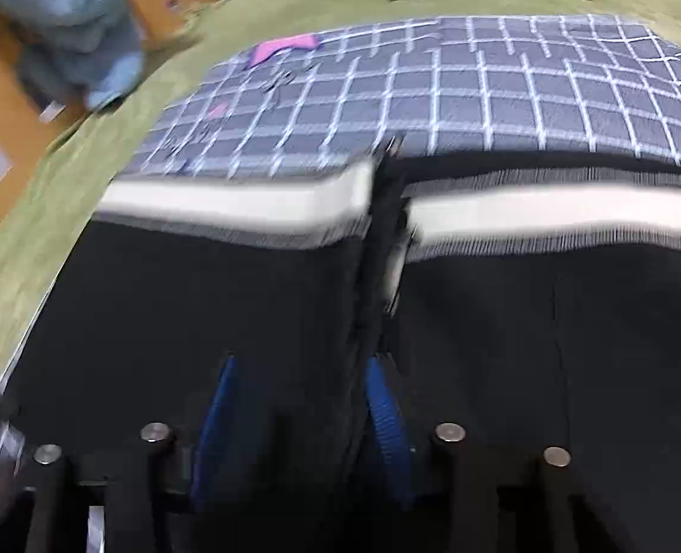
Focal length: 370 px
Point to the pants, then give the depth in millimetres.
(564, 328), 152 mm
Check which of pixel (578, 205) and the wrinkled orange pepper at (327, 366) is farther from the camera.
no wrinkled orange pepper visible
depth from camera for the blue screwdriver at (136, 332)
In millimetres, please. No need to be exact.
not in frame
